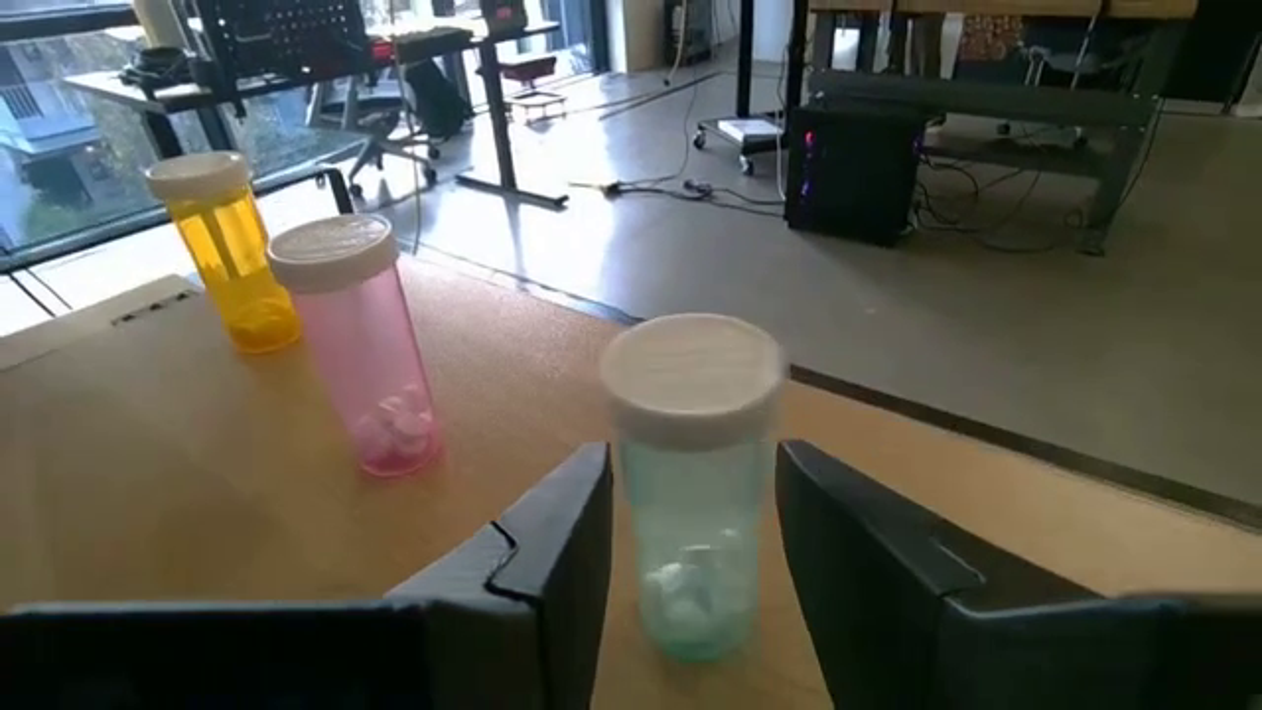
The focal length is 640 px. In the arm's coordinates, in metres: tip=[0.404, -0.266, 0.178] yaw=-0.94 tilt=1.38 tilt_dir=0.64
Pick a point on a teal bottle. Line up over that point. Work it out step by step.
Teal bottle: at (689, 515)
Where the gripper would land: (704, 464)
Gap right in the picture ≈ -0.004 m
Gap up in the picture ≈ -0.014 m
Picture right, in the arm's axes = (cos(yaw), sin(yaw)) = (cos(-0.94), sin(-0.94)) = (0.590, -0.808)
Picture up, in the arm's axes = (-sin(yaw), cos(yaw)) = (0.808, 0.590)
Move = gap right · picture right + gap up · picture up = -0.004 · (0.590, -0.808) + (-0.014) · (0.808, 0.590) = (-0.014, -0.005) m
Target = tip + move = (0.404, -0.266) + (-0.014, -0.005) = (0.390, -0.271) m
Length of the move = √((-0.014)² + (-0.005)²) = 0.015 m
Lined up already (within 0.02 m)? 0.015 < 0.02, so yes
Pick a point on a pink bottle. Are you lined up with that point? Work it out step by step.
Pink bottle: at (375, 375)
Where the gripper would land: (704, 464)
Gap right in the picture ≈ -0.078 m
Gap up in the picture ≈ 0.048 m
Picture right, in the arm's axes = (cos(yaw), sin(yaw)) = (cos(-0.94), sin(-0.94)) = (0.590, -0.808)
Picture up, in the arm's axes = (-sin(yaw), cos(yaw)) = (0.808, 0.590)
Move = gap right · picture right + gap up · picture up = -0.078 · (0.590, -0.808) + 0.048 · (0.808, 0.590) = (-0.007, 0.091) m
Target = tip + move = (0.404, -0.266) + (-0.007, 0.091) = (0.397, -0.175) m
Length of the move = √((-0.007)² + 0.091²) = 0.091 m
Lined up (within 0.02 m)? 0.091 ≥ 0.02, so no
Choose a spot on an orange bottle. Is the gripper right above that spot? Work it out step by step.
Orange bottle: at (225, 249)
Where the gripper would land: (704, 464)
Gap right in the picture ≈ -0.142 m
Gap up in the picture ≈ 0.102 m
Picture right, in the arm's axes = (cos(yaw), sin(yaw)) = (cos(-0.94), sin(-0.94)) = (0.590, -0.808)
Picture up, in the arm's axes = (-sin(yaw), cos(yaw)) = (0.808, 0.590)
Move = gap right · picture right + gap up · picture up = -0.142 · (0.590, -0.808) + 0.102 · (0.808, 0.590) = (-0.001, 0.175) m
Target = tip + move = (0.404, -0.266) + (-0.001, 0.175) = (0.403, -0.091) m
Length of the move = √((-0.001)² + 0.175²) = 0.175 m
Lined up (within 0.02 m)? 0.175 ≥ 0.02, so no
